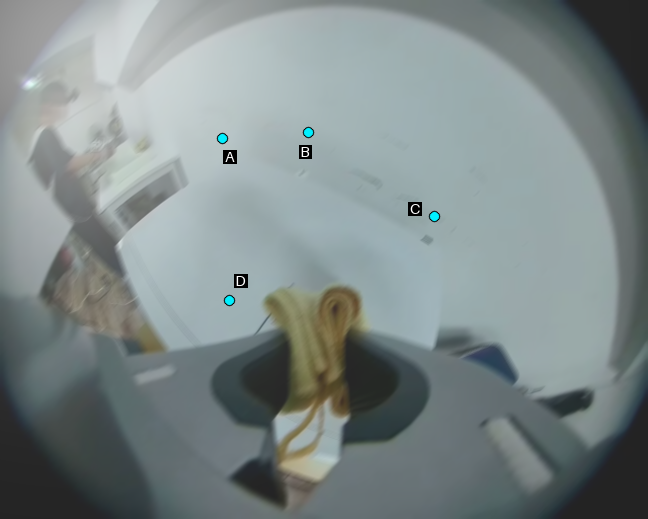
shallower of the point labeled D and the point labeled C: point labeled D
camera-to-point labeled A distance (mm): 421
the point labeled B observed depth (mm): 304
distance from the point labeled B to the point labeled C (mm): 354
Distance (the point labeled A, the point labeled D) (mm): 627
